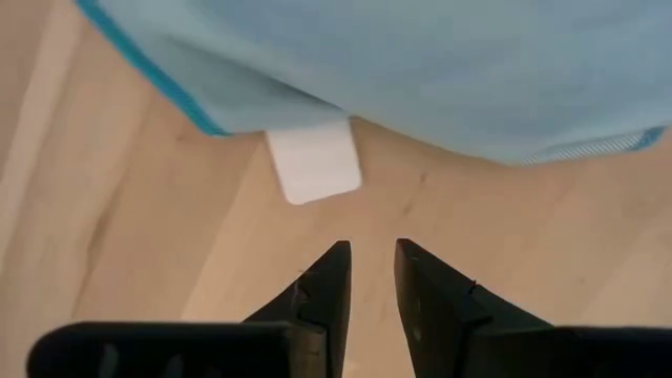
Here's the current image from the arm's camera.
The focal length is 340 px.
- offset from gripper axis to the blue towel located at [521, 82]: 7.0 cm to the right, then 5.0 cm up
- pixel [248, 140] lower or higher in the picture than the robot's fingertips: higher
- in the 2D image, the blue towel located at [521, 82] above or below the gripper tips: above
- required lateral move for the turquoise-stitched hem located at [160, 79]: left
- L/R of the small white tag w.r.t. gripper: left
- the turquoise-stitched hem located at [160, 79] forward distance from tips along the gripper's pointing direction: 5.1 cm
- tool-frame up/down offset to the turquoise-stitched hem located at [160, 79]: 5.2 cm up
